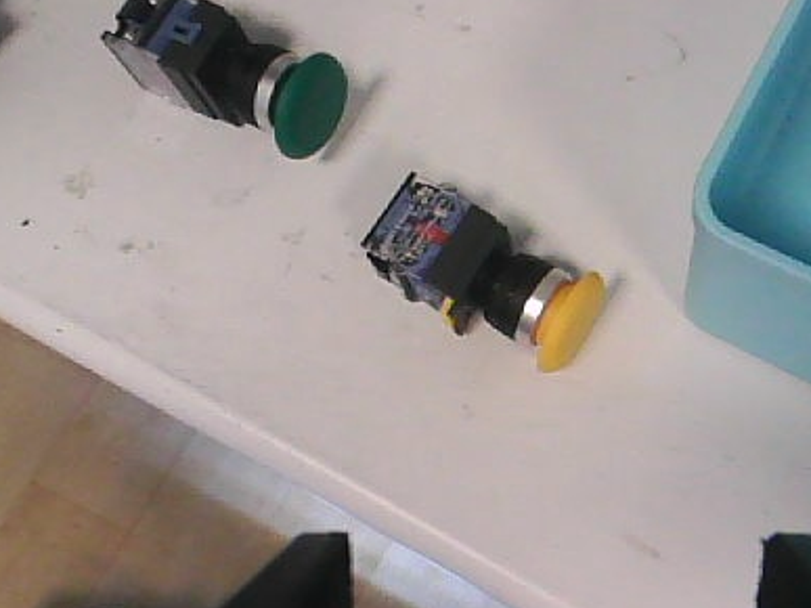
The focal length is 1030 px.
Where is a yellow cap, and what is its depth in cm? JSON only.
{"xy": [575, 305], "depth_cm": 33.7}
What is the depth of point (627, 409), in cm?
36.1
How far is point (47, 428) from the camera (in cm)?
113.0
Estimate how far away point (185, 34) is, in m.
0.351
